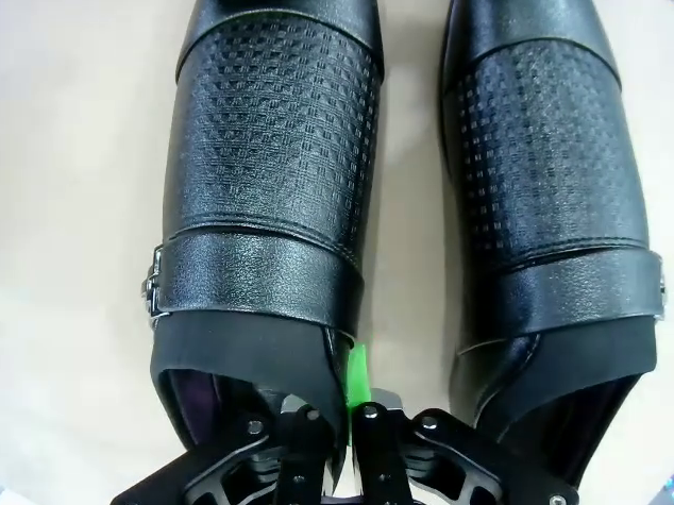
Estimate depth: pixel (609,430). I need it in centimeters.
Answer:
22.7
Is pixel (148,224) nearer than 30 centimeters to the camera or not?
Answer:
yes
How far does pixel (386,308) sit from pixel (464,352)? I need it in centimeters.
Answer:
6.4
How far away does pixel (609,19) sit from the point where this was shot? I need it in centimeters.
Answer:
13.3
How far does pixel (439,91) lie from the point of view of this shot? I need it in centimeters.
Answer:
15.4
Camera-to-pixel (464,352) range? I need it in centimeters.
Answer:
13.5
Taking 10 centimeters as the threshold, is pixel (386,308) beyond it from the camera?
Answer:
yes
